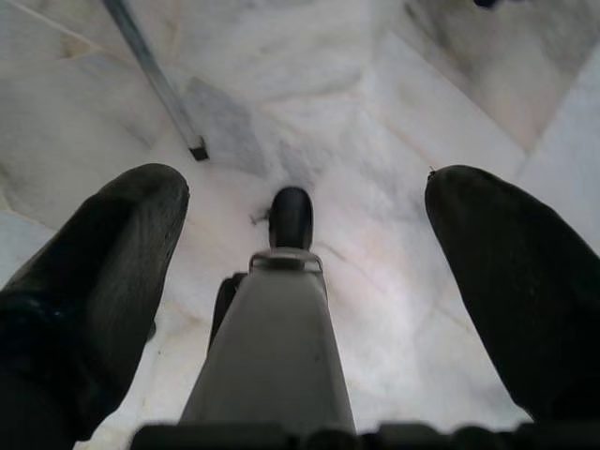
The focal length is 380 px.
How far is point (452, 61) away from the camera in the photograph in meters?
0.636

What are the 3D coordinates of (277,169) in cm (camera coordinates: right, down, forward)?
(-3.8, -8.6, 64.6)

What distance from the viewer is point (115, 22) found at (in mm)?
399

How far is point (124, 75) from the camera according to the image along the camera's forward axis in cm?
62.8

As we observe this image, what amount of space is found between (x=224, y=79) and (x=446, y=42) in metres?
0.377

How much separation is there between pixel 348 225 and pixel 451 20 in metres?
0.383

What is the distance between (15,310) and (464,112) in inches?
27.47

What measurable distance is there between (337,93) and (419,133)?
15.4 cm

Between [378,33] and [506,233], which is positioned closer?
[506,233]

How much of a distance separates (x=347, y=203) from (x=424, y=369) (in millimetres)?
325

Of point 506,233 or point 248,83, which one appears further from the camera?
point 248,83

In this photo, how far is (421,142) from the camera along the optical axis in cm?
64.5

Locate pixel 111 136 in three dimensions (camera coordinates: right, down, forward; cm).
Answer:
(-31.6, -14.0, 63.6)

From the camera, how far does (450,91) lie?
640 millimetres

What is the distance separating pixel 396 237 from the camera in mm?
655

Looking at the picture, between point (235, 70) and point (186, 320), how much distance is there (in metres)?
0.433

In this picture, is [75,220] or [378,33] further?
[378,33]

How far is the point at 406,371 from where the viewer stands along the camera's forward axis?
0.670 meters

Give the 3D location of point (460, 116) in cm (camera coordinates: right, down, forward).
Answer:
(27.4, -17.5, 64.4)

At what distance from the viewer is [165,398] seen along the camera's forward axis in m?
0.666

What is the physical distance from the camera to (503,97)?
64.3 centimetres
